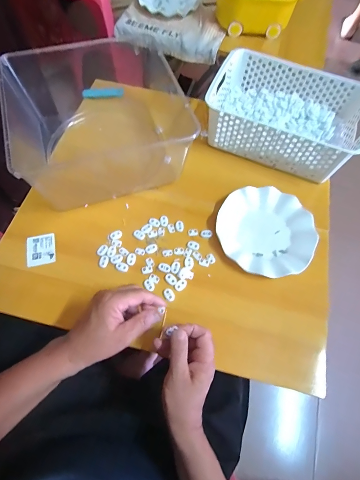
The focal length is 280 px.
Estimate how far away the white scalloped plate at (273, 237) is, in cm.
53.7
